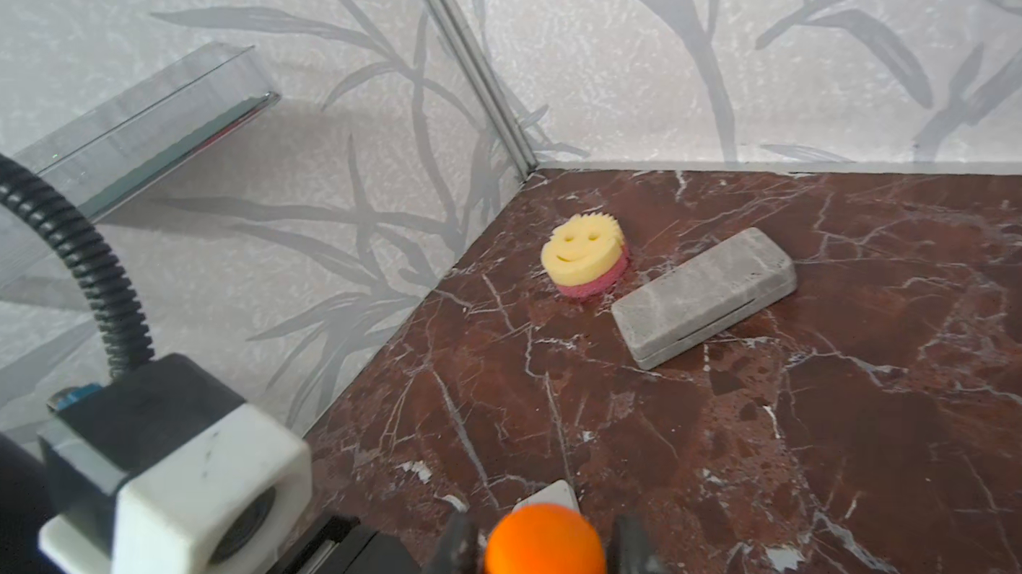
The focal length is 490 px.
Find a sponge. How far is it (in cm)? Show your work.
Pixel: (587, 249)
Endpoints: (550, 277), (622, 234)
Size in the image = √((622 - 550)² + (277 - 234)²) = 84 px
Actual size ≈ 9.4 cm
Depth = focal length × actual size / size in the image = 490 × 9.4 / 84 = 54.8 cm
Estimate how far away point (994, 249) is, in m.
0.39
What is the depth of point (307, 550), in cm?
17.0
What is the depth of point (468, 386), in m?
0.56
